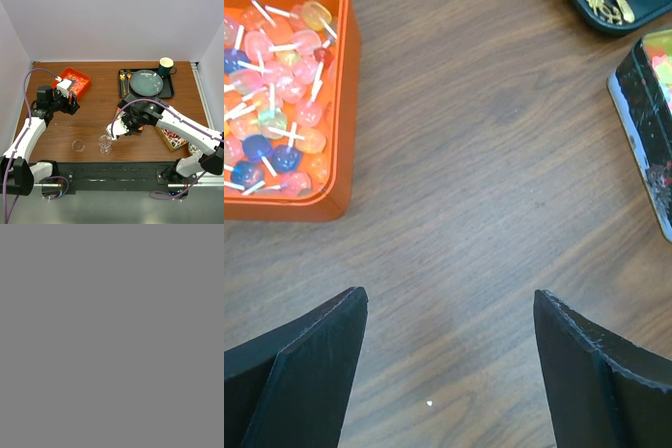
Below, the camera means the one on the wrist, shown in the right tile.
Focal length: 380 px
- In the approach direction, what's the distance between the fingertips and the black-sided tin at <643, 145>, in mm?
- About 191 mm
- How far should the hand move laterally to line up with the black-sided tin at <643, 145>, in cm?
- Right 15.8 cm
